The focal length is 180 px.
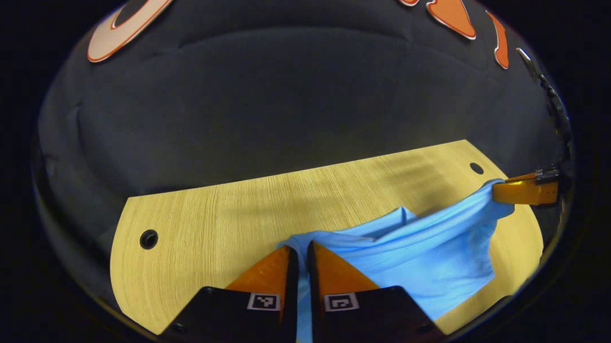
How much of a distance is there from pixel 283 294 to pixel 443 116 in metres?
0.465

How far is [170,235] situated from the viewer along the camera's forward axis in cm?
26.4

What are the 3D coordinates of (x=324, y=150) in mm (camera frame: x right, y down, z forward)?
(37, -46, 340)

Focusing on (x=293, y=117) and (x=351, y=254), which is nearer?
(x=351, y=254)

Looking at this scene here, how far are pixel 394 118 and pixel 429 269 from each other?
1.002ft

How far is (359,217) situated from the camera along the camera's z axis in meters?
0.295

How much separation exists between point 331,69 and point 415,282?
363mm

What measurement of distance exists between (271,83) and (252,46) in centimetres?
6.8

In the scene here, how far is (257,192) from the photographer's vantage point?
35.2 centimetres

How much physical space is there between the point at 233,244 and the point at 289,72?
310 mm

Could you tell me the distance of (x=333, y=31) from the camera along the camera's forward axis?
164 mm

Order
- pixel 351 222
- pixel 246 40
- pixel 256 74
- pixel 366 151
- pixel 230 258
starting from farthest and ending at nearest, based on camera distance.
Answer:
pixel 366 151 > pixel 351 222 > pixel 230 258 > pixel 256 74 > pixel 246 40

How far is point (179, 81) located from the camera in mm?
180

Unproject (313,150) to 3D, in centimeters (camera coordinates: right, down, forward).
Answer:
(1.5, -4.5, 33.4)

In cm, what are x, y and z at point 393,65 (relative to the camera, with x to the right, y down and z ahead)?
(13.7, -18.5, 21.0)

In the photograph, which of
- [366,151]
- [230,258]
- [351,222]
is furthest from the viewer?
[366,151]

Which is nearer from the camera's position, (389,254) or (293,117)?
(389,254)

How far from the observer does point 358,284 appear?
82 mm

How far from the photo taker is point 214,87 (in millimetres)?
204

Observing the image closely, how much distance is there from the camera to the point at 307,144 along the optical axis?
319 millimetres

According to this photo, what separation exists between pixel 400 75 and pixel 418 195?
262 mm

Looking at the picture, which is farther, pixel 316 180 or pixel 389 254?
pixel 316 180

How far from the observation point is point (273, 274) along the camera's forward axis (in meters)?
0.095
